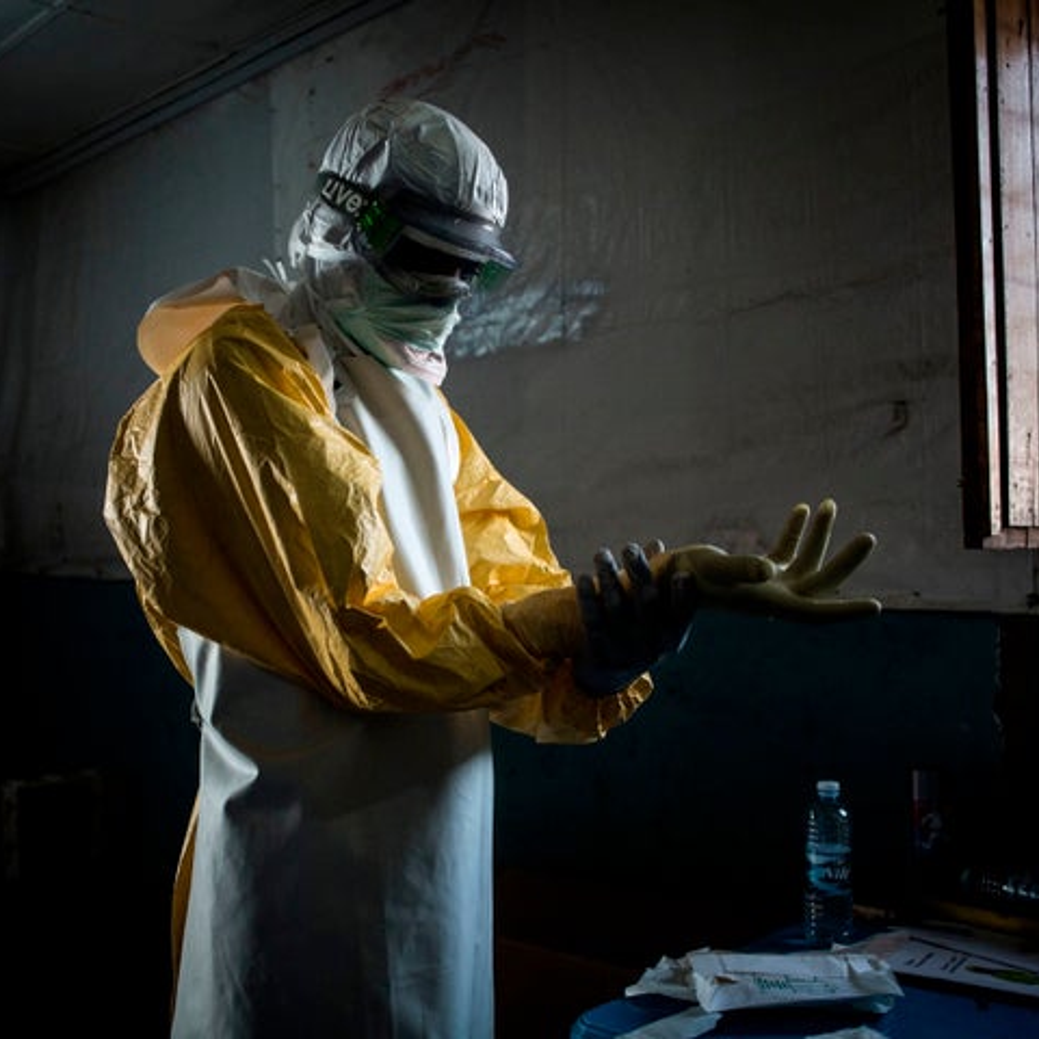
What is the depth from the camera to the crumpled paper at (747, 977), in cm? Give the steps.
Edge pixels: (625, 990), (902, 990)
Real size across the line of sight ≈ 31.9 cm
Apparent size = 902 − 625 = 277 px
Focal length ≈ 1120 px
Depth = focal length × real size / apparent size = 1120 × 31.9 / 277 = 129.0 cm
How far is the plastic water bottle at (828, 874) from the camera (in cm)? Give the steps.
Edge pixels: (828, 779), (828, 947)
Real size across the line of sight ≈ 25.6 cm
Apparent size = 947 − 779 = 168 px
Depth = focal length × real size / apparent size = 1120 × 25.6 / 168 = 170.7 cm
